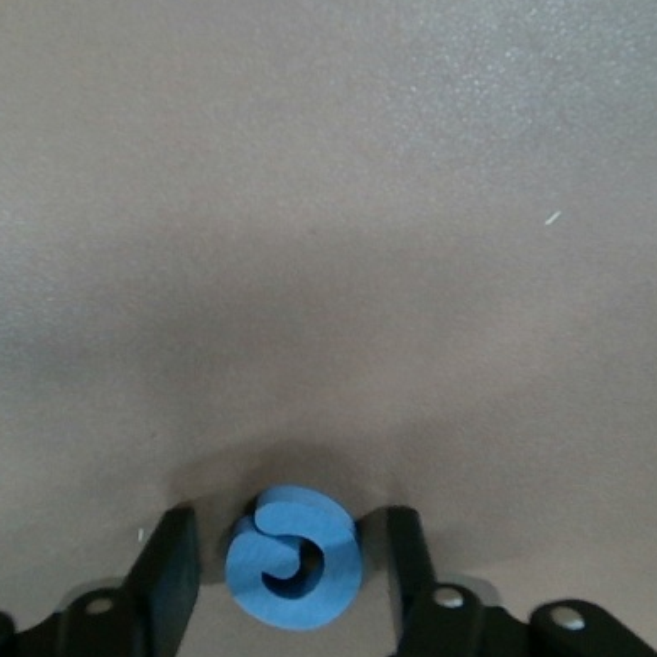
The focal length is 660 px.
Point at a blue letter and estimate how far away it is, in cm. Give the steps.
Position in the image: (293, 558)
Edge pixels: (270, 623), (323, 495)
Apparent size = √((323 − 270)² + (623 − 495)²) = 139 px
Physical size ≈ 3.2 cm
Depth = focal length × physical size / apparent size = 660 × 3.2 / 139 = 15.2 cm
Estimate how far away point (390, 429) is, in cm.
15.0
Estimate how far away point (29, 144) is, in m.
0.139
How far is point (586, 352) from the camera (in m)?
0.147
